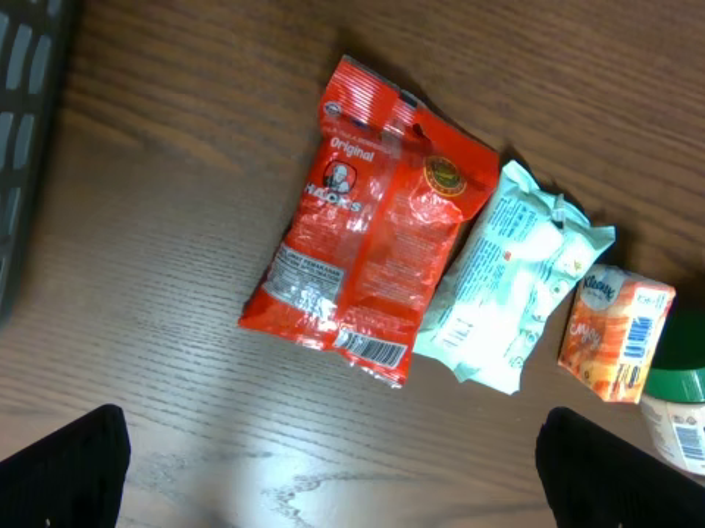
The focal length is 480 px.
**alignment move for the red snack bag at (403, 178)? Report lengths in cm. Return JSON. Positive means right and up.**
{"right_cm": 4.1, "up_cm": 0.0}

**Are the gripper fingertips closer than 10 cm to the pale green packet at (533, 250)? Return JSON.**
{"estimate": false}

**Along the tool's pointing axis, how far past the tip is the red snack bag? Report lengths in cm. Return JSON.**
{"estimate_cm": 18.3}

